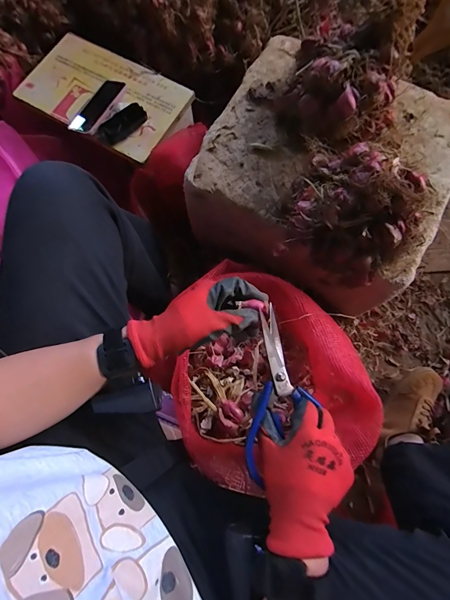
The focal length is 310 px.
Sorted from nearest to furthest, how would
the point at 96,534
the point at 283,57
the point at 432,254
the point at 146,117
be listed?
1. the point at 96,534
2. the point at 283,57
3. the point at 146,117
4. the point at 432,254

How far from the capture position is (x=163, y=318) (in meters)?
0.349

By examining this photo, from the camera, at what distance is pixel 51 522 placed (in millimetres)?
228

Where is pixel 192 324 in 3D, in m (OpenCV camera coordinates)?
(-0.036, 0.027, 0.342)

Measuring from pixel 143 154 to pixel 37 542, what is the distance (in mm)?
746

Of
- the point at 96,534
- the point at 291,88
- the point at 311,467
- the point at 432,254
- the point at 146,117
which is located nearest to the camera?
the point at 96,534

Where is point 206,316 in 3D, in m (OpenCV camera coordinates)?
(-0.021, 0.018, 0.345)

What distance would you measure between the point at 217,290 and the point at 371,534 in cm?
33.4

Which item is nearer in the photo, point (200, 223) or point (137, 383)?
point (137, 383)

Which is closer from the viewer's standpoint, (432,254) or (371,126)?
(371,126)

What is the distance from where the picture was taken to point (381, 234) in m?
0.431

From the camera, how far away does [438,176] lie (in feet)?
1.848

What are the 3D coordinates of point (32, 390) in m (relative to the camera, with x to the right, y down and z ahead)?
(-0.197, 0.092, 0.317)

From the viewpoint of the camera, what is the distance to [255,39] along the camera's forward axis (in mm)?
838

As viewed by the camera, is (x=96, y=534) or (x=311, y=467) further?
(x=311, y=467)

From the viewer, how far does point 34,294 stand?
14.41 inches

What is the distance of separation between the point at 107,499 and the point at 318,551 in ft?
0.653

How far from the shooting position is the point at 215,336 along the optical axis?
34.6cm

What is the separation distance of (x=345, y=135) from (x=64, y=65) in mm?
784

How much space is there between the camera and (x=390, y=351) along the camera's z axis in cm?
81.2

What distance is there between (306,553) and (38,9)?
4.418 feet

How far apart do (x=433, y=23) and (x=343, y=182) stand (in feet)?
3.548

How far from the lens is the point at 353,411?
42.0cm
